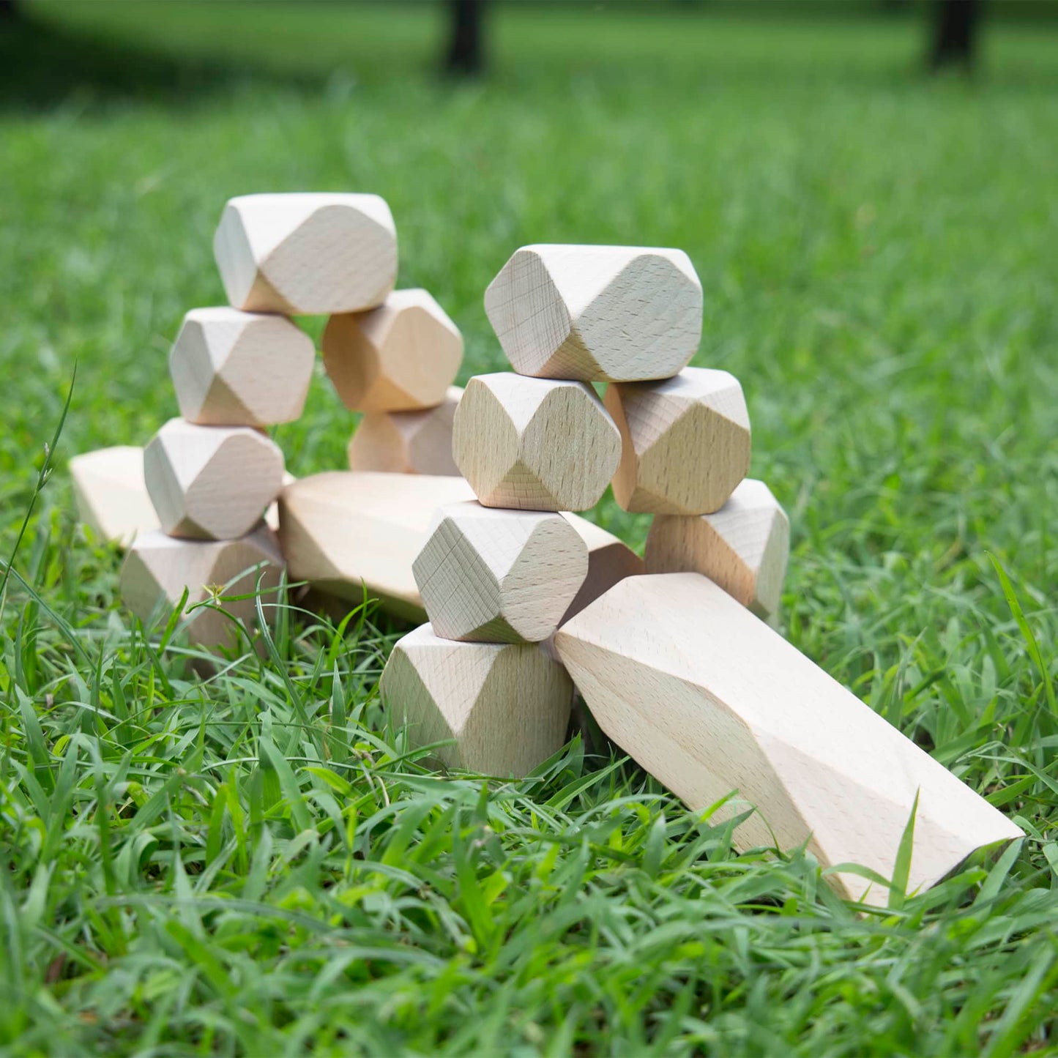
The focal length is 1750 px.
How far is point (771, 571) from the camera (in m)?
0.670
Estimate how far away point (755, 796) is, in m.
0.584
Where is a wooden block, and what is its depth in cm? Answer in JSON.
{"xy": [767, 732], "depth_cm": 58.1}
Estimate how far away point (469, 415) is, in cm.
61.8
